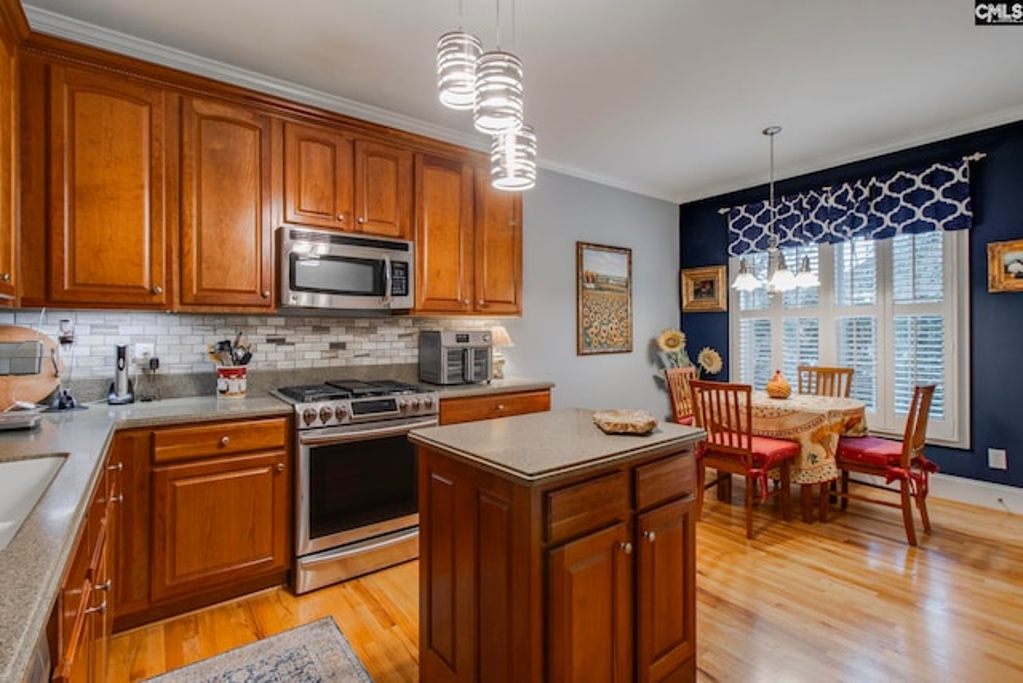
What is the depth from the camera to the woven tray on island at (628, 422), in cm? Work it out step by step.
Opposite edges: (592, 420), (657, 424)
Real size across the view ≈ 21.5 cm
Apparent size = √((657 − 592)² + (424 − 420)²) = 65 px
Focal length ≈ 520 px
Distance = focal length × real size / apparent size = 520 × 21.5 / 65 = 172.0 cm
